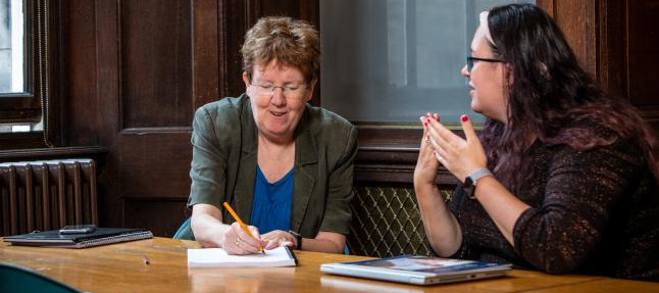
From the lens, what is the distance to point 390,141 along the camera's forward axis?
425cm

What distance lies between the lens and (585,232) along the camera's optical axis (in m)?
2.41

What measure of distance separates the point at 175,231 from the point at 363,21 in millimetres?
1198

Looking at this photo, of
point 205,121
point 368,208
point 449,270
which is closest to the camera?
point 449,270

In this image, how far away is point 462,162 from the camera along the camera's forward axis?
264 cm

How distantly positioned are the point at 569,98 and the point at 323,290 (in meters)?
0.88

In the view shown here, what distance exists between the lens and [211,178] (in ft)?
11.4

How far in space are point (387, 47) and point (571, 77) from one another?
1869mm

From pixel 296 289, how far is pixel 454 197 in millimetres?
846

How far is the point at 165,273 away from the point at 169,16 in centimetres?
205

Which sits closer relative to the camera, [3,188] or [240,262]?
[240,262]

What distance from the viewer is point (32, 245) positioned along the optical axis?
3119 mm

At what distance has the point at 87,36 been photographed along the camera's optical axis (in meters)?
4.59

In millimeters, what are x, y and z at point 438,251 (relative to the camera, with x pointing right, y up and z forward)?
(302, -292, 2935)

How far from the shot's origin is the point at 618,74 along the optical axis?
3.68 m

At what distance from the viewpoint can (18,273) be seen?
1798mm

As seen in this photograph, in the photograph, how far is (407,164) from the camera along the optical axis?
4.11 meters

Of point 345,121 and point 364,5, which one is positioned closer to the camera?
point 345,121

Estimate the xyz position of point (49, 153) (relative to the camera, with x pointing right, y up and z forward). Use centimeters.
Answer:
(-117, -3, 441)

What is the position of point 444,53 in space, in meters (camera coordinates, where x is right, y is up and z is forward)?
(0.48, 0.38, 4.37)

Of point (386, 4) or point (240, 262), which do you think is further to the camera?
point (386, 4)

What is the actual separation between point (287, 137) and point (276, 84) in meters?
0.23

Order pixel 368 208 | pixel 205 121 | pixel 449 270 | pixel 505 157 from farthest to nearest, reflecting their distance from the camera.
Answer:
pixel 368 208, pixel 205 121, pixel 505 157, pixel 449 270
